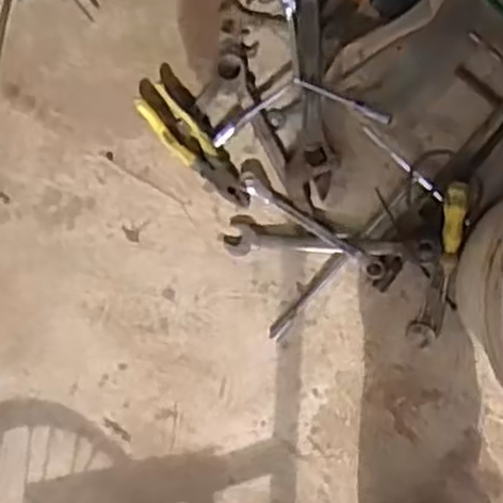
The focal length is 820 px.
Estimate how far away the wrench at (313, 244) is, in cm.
107.4
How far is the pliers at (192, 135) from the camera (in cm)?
108.3
